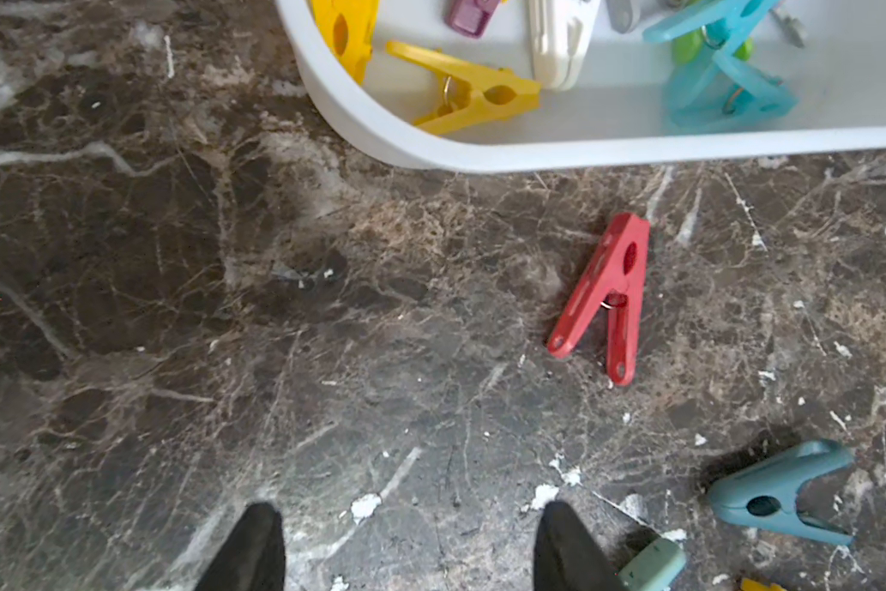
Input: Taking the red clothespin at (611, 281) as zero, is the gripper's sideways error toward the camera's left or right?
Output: left
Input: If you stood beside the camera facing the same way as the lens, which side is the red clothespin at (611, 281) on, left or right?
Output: right
